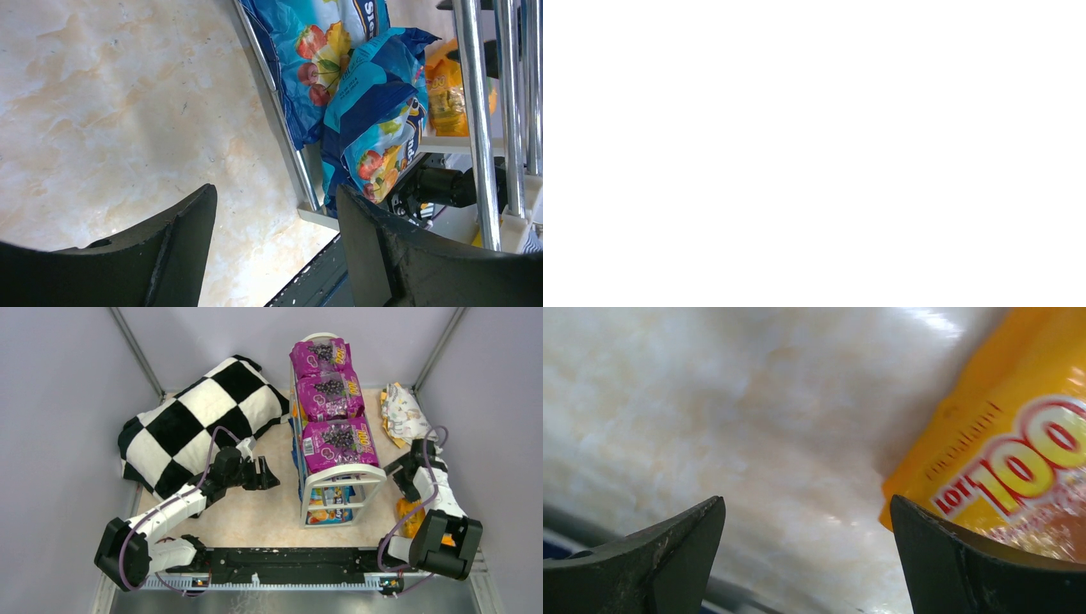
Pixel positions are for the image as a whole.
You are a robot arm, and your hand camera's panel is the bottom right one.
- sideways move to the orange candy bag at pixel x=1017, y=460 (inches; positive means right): 3.6
